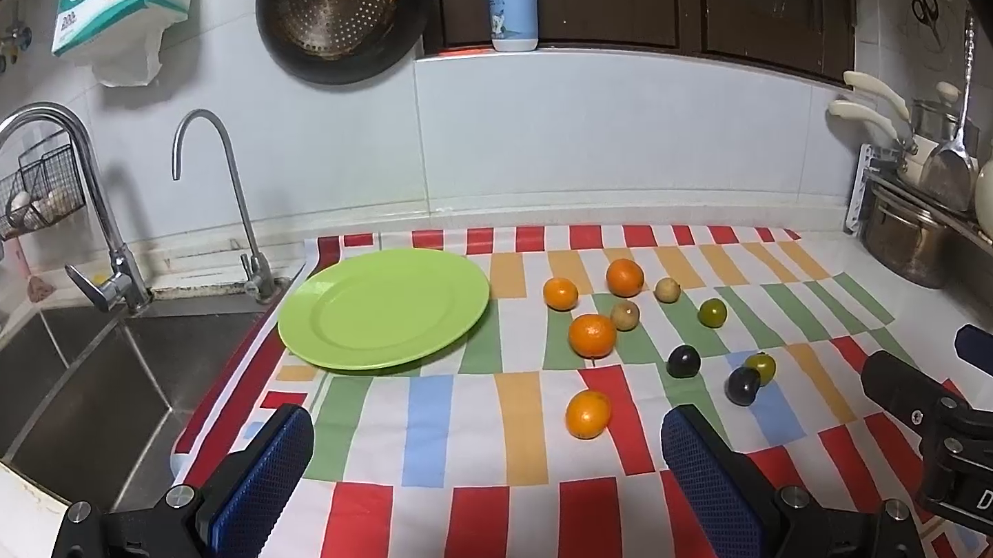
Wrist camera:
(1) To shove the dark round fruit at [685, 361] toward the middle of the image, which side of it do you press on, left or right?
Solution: Right.
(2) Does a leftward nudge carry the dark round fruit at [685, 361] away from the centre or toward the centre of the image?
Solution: Toward the centre.
